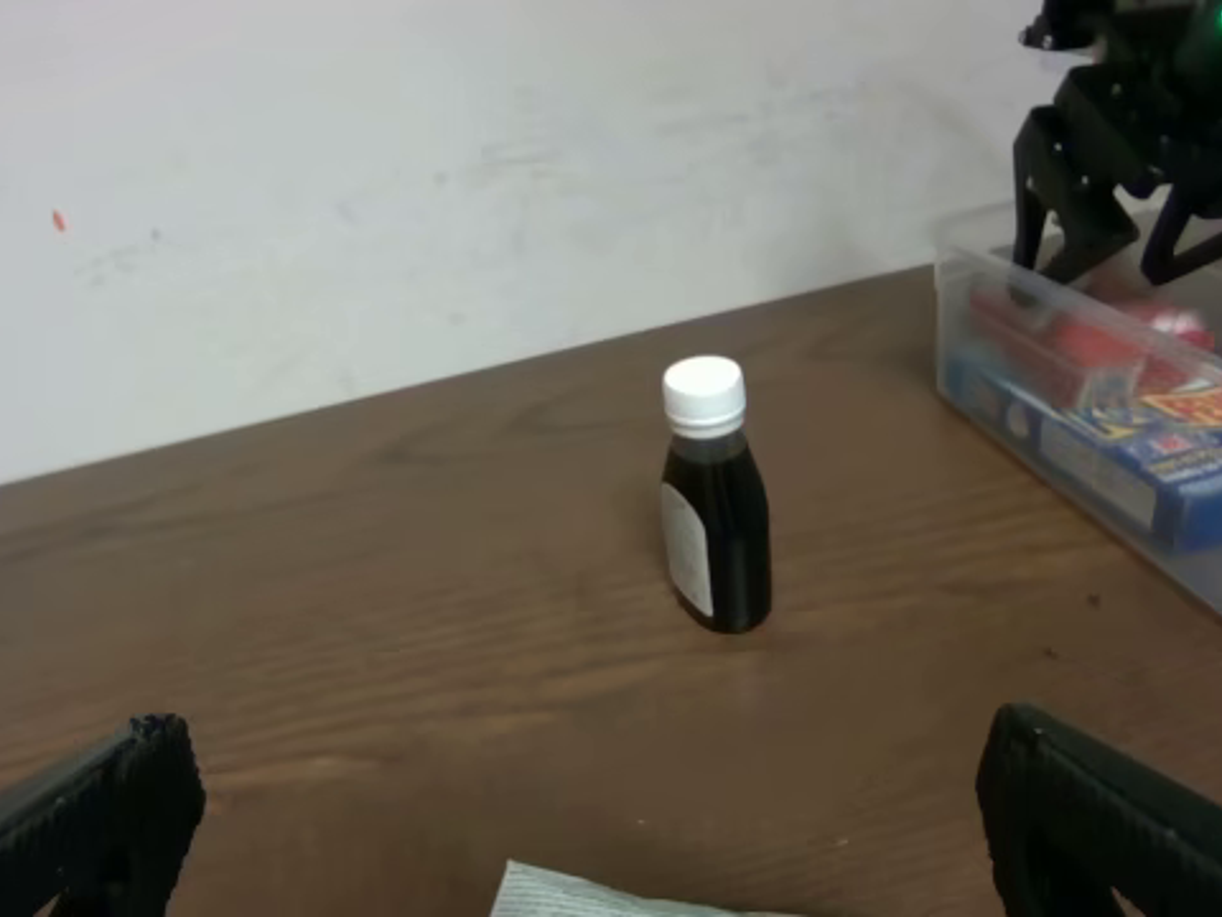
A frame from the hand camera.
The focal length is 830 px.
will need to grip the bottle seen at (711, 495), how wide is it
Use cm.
Roughly 3.9 centimeters.
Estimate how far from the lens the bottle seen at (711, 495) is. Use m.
Roughly 0.313 meters.
